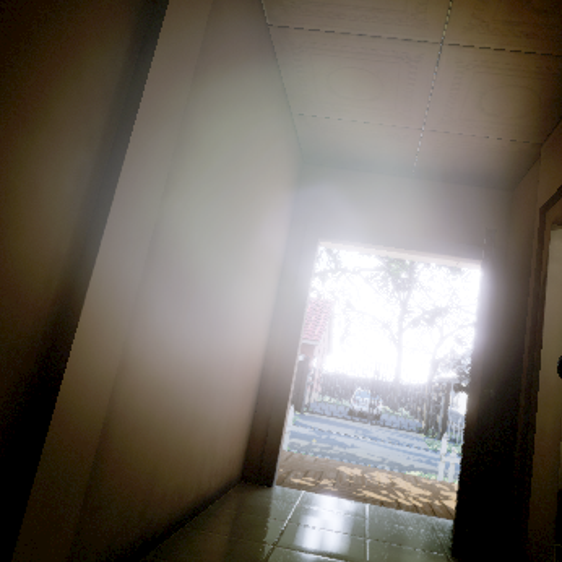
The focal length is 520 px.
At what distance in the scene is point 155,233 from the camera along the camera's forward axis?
79.0 inches

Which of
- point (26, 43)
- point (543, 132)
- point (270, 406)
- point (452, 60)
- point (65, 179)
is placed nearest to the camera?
point (26, 43)

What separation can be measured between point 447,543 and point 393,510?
72 cm

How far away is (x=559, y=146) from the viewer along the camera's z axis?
3.14m

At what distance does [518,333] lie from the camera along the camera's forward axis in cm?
364

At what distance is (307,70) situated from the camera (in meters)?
3.30

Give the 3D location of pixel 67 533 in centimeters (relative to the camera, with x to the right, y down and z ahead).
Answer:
(-63, 75, 167)

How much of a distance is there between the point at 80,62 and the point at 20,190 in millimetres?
393

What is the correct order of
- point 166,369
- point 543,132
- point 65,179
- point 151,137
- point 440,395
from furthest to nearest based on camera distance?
point 440,395, point 543,132, point 166,369, point 151,137, point 65,179

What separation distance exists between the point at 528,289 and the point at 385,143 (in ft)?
5.16

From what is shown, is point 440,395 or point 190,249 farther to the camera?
point 440,395

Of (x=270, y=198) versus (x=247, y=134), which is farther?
(x=270, y=198)

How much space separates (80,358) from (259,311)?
7.90ft

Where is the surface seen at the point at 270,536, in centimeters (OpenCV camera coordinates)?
(-5, 144, 302)

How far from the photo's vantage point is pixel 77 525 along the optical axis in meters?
1.82

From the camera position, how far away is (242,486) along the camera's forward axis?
4149mm

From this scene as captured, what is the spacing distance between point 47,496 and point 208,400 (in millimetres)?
1540

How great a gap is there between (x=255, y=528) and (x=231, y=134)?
7.37 feet

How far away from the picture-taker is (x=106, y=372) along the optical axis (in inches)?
67.9

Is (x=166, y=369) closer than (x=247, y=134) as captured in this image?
Yes

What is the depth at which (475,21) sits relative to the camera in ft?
8.32

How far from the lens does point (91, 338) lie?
1.60 metres

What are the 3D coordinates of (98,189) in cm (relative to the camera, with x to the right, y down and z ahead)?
(-54, -27, 159)
